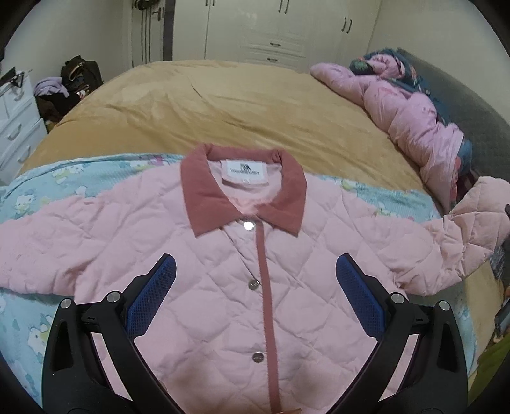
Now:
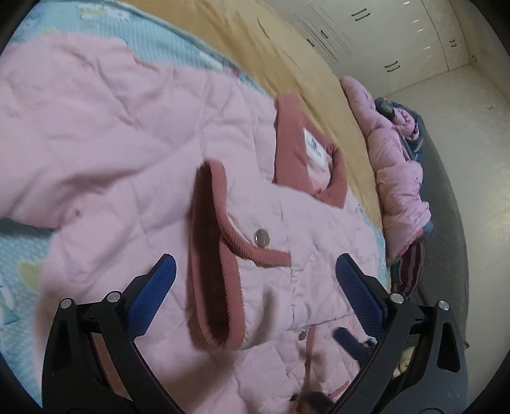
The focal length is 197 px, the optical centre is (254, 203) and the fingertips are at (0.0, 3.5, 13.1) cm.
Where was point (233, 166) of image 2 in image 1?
[148, 234]
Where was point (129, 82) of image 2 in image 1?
[82, 218]
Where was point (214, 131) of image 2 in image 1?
[131, 218]
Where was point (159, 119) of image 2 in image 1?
[100, 229]
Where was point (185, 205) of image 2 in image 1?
[122, 267]
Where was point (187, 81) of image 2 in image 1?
[113, 196]
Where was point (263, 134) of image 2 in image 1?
[168, 198]
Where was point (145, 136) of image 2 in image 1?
[96, 240]
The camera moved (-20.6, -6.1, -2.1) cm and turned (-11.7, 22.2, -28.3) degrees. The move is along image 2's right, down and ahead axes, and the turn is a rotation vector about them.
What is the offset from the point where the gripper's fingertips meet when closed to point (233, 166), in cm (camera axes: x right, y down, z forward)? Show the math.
Match in image 1: (148, 234)
Lens distortion: too large to triangulate
Depth ≈ 19.1 cm
Right of the camera = (x − centre x) × depth ÷ focal length = (233 − 254) × 19.1 ÷ 197 = -2.0 cm
Down from the camera = (y − centre y) × depth ÷ focal length = (166 − 203) × 19.1 ÷ 197 = -3.6 cm
From the fingertips = (right, down, depth) − fingertips = (-2.0, -3.6, 19.1) − (0.0, 3.5, 13.1) = (-2.0, -7.1, 6.0) cm
Is that point where the fingertips would close? no
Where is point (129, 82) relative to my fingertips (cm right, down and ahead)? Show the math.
Match in image 1: (82, 218)
Lens distortion: too large to triangulate
Depth ≈ 11.5 cm
Right of the camera ≈ -10.4 cm
Down from the camera ≈ -10.0 cm
From the fingertips = (right, down, depth) − fingertips = (-10.4, -10.0, 11.5) − (0.0, 3.5, 13.1) = (-10.4, -13.5, -1.6) cm
Is that point where the fingertips would close? no
